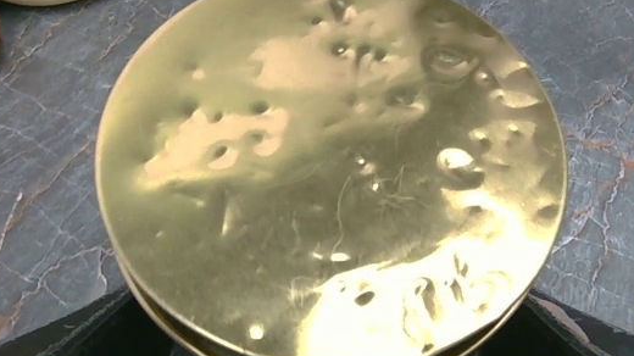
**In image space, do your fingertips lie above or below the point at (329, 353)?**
In the photo, the fingertips are above the point at (329, 353).

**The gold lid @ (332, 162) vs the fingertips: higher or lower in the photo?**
In the photo, the gold lid @ (332, 162) appears higher than the fingertips.

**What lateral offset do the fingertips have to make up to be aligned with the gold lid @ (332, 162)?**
0.2 centimeters right, roughly.

